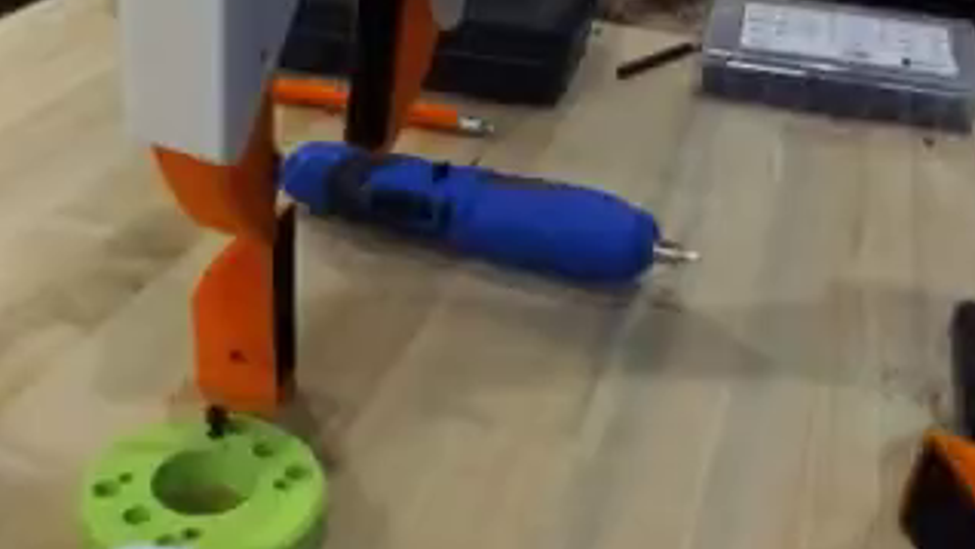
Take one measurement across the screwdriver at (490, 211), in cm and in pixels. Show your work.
Physical size ≈ 4.4 cm
Endpoints: (481, 256), (498, 172)
Size in the image = √((498 - 481)² + (256 - 172)²) = 86 px
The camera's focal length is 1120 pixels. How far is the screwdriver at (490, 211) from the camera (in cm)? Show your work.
Depth = focal length × physical size / size in the image = 1120 × 4.4 / 86 = 57.3 cm
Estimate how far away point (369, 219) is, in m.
0.60
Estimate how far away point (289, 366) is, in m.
0.48
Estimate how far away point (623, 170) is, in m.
0.69
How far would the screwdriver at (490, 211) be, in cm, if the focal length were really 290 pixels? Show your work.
Depth = focal length × physical size / size in the image = 290 × 4.4 / 86 = 14.8 cm
